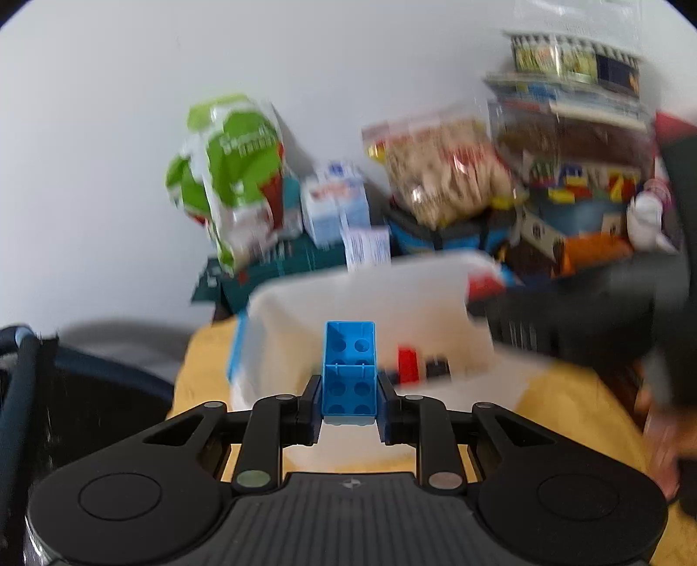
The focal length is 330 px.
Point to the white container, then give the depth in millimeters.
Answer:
(304, 304), 356 millimeters

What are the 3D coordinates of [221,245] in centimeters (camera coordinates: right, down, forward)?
(-19.9, -9.7, 47.6)

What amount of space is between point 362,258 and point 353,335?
1.200 feet

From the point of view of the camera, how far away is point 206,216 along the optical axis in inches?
20.49

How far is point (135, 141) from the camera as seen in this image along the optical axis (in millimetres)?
498

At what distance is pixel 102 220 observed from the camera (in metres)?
0.575

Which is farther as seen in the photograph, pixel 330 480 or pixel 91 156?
pixel 91 156

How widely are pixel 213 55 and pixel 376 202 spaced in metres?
0.474

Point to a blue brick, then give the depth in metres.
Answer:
[349, 370], 0.133 metres

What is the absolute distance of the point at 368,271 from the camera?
35.0cm

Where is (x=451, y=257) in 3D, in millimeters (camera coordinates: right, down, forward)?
(115, -55, 347)

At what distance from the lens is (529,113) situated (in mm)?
457

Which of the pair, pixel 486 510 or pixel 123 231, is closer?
pixel 486 510

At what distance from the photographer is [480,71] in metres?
0.523

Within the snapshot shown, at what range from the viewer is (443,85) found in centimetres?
54.1

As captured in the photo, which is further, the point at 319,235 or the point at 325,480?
the point at 319,235

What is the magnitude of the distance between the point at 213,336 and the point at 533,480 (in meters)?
0.527

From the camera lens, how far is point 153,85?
0.439 m

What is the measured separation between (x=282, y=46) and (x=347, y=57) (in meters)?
0.128
